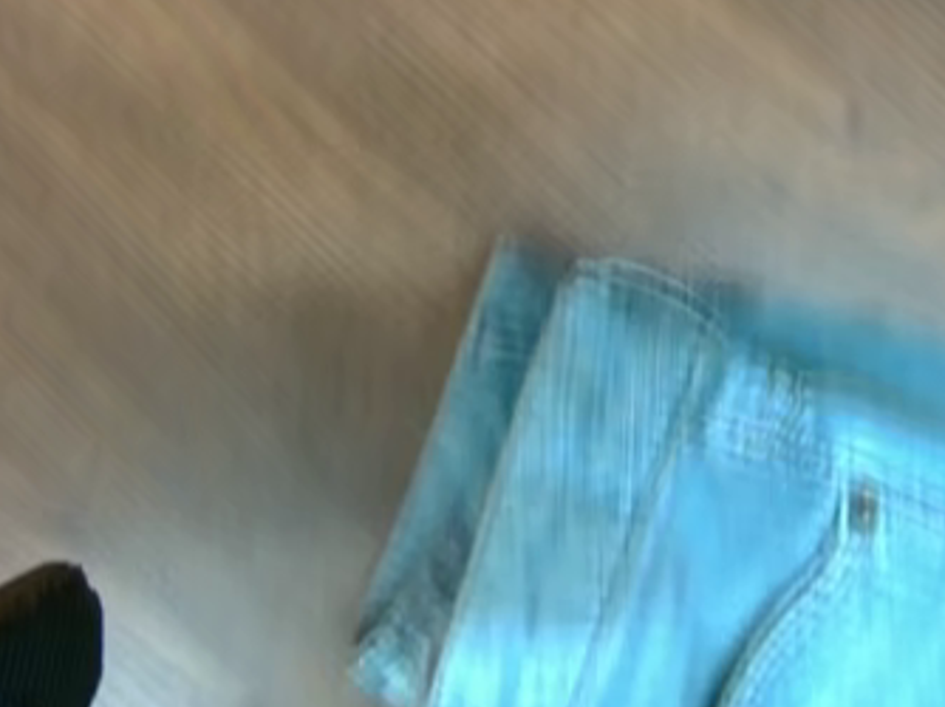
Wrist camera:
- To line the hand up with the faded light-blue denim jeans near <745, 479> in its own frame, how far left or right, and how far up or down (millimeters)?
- It's 68 mm to the right and 119 mm down.
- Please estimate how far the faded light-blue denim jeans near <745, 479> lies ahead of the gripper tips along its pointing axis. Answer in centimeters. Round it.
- It's 18 cm.
